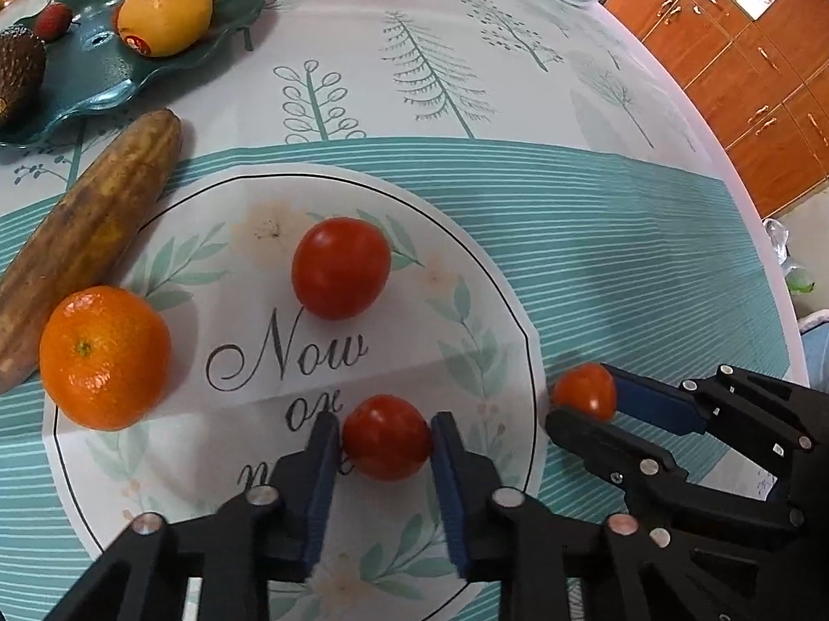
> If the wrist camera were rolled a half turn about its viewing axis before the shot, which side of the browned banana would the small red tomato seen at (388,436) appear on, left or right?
left
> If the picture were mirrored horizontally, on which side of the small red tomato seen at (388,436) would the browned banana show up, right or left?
right
